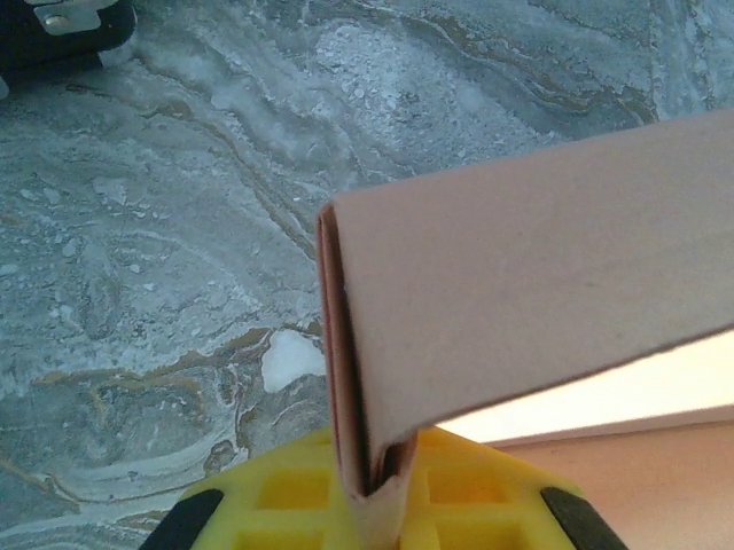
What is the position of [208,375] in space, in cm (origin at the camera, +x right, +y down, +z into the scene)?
(-4.8, 2.9, 13.1)

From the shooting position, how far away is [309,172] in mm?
156

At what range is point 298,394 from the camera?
137mm

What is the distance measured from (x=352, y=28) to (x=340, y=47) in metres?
0.012

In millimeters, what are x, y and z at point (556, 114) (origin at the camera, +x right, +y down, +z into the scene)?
(81, -71, 197)

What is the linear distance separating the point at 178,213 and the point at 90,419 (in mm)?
64

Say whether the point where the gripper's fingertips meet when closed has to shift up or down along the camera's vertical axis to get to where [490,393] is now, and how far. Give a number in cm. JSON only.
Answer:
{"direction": "up", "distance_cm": 2.3}

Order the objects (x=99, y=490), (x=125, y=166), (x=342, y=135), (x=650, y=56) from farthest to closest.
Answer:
(x=650, y=56), (x=342, y=135), (x=125, y=166), (x=99, y=490)

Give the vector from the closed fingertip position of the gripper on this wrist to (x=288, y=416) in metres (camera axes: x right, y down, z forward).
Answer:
(-0.027, 0.007, 0.042)

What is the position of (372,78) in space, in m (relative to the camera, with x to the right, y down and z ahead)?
(0.000, -0.077, 0.174)

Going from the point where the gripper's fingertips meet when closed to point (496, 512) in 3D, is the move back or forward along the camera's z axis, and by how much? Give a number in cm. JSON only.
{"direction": "back", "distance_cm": 3.5}

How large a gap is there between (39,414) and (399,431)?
116mm

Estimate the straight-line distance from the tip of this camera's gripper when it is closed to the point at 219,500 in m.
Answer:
0.039

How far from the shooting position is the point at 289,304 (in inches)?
5.64

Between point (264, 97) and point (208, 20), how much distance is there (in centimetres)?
3.6

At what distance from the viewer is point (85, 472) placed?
0.383 ft

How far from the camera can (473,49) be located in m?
0.193

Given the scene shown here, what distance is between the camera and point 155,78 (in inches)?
5.86

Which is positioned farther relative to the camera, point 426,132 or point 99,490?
point 426,132

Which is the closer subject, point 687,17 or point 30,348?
point 30,348

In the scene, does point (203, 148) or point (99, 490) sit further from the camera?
point (203, 148)

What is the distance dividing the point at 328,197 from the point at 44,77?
92mm

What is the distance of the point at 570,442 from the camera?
14.2 cm

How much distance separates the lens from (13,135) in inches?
5.20

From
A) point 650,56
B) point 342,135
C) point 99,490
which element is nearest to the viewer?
point 99,490

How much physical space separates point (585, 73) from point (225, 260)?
0.184 meters

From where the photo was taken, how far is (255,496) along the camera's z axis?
0.207 ft
